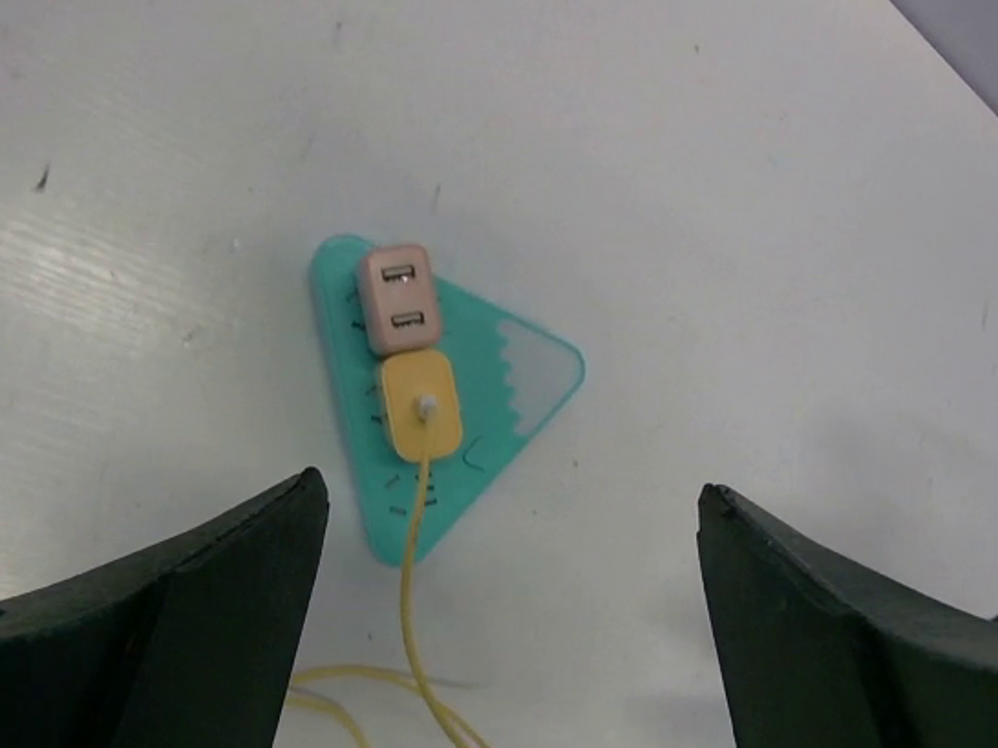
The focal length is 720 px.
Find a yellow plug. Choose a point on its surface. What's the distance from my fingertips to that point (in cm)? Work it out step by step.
Where the fingertips would meet: at (511, 496), depth: about 14.9 cm
Yellow plug: at (415, 377), depth: about 27.8 cm
Ahead = object depth - fingertip depth = 27.8 - 14.9 = 12.9 cm
Right of the fingertips: about -4.2 cm
Down from the fingertips: about -3.1 cm
Distance = sqrt(ahead^2 + right^2 + down^2) = sqrt(12.9^2 + (-4.2)^2 + (-3.1)^2) = 13.9 cm
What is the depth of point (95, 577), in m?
0.091
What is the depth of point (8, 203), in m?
0.276
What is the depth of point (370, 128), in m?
0.345
